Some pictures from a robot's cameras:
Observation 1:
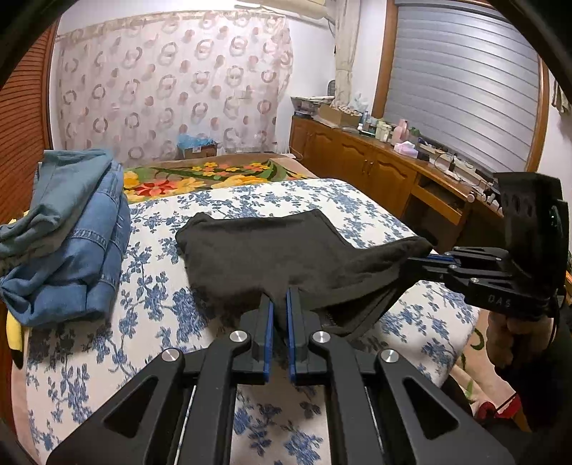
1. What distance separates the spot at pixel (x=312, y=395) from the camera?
Approximately 16.2cm.
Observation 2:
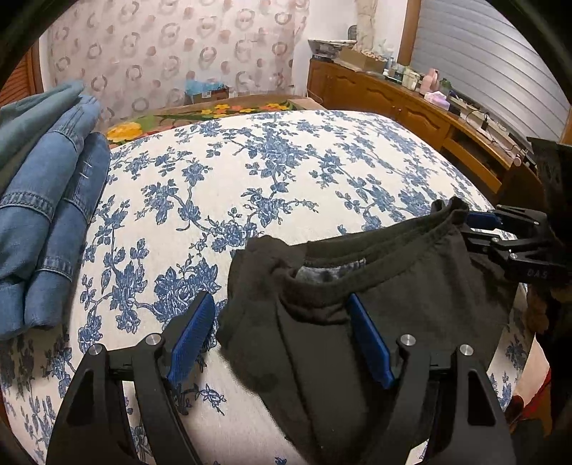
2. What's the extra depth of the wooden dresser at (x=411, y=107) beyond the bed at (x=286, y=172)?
Approximately 79.4cm.
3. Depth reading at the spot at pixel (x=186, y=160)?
Approximately 20.9cm.
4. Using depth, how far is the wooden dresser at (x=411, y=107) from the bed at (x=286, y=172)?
Approximately 134.6cm.
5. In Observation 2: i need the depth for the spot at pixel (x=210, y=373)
Approximately 9.7cm.
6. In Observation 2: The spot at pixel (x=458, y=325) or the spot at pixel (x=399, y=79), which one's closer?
The spot at pixel (x=458, y=325).
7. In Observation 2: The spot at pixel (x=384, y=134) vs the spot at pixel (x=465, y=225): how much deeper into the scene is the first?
Approximately 16.1cm.
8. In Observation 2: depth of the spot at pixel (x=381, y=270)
Approximately 12.1cm.
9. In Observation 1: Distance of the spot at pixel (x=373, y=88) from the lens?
Approximately 155.3cm.
